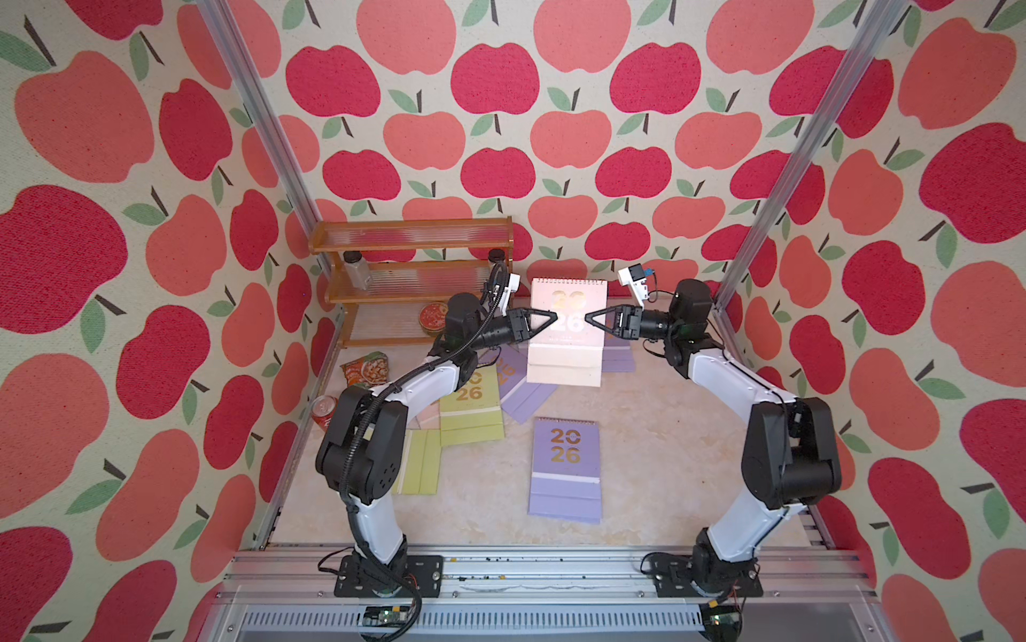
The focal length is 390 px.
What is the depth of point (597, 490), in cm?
84.9
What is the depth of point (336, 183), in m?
0.975
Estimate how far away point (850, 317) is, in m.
0.784
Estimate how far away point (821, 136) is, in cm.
85.4
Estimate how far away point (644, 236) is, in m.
1.109
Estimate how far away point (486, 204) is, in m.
1.030
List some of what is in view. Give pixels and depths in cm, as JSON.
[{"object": "aluminium frame rail front", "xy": [585, 596], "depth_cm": 74.4}, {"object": "glass jar", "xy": [357, 266], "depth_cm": 98.4}]
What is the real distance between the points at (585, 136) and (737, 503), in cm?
80.1
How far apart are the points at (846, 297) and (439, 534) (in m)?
0.965
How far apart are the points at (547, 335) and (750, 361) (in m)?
0.703
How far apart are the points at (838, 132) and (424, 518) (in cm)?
119.5
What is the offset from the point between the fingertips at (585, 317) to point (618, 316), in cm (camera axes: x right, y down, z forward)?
5.8, 0.0, -2.5
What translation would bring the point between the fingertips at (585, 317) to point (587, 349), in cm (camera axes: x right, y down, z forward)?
0.2, 6.4, -0.3
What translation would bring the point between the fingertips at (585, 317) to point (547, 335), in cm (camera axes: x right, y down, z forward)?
-7.9, 3.7, -0.5
